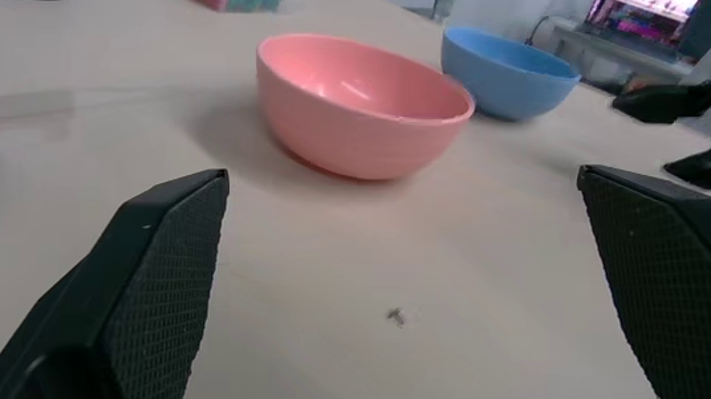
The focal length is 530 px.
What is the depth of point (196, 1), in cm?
58.9
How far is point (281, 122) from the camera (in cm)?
28.3
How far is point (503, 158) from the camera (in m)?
0.39
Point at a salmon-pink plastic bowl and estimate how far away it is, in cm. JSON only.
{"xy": [337, 110], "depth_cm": 25.3}
